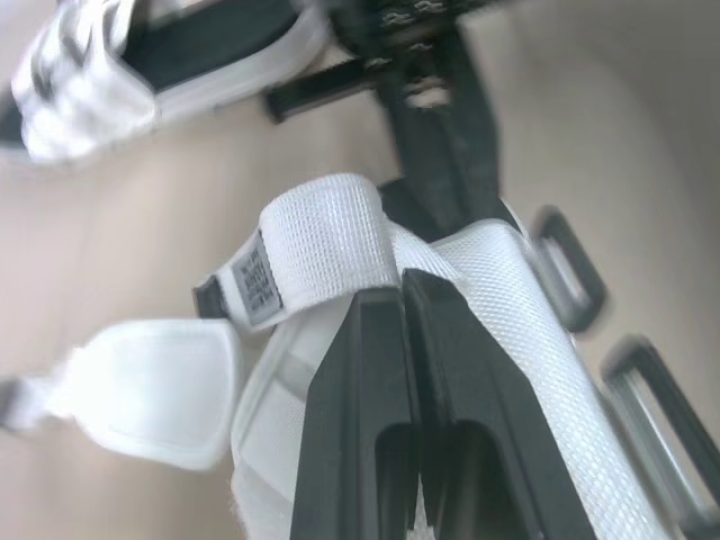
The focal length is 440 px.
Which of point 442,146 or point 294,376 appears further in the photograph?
point 442,146

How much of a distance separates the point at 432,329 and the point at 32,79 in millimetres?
315

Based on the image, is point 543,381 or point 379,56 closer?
point 543,381

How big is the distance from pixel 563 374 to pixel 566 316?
20 millimetres

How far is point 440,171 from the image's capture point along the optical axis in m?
0.133

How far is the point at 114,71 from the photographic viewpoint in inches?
10.01

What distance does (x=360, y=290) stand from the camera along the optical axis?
87 millimetres

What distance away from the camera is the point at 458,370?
6.5 centimetres

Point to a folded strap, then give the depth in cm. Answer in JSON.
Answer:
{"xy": [325, 232], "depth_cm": 10.0}

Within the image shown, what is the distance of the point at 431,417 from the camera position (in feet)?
0.209

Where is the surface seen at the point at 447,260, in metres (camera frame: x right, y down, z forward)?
(0.022, -0.001, 0.115)

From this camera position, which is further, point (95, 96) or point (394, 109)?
point (95, 96)

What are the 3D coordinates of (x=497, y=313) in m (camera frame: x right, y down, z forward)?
(0.032, 0.011, 0.104)

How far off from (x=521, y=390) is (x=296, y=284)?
5.4cm

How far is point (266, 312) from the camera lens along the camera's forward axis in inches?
4.34

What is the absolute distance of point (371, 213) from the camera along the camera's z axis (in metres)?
0.104

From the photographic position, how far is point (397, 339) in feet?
0.230

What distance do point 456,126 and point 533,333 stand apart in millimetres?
69
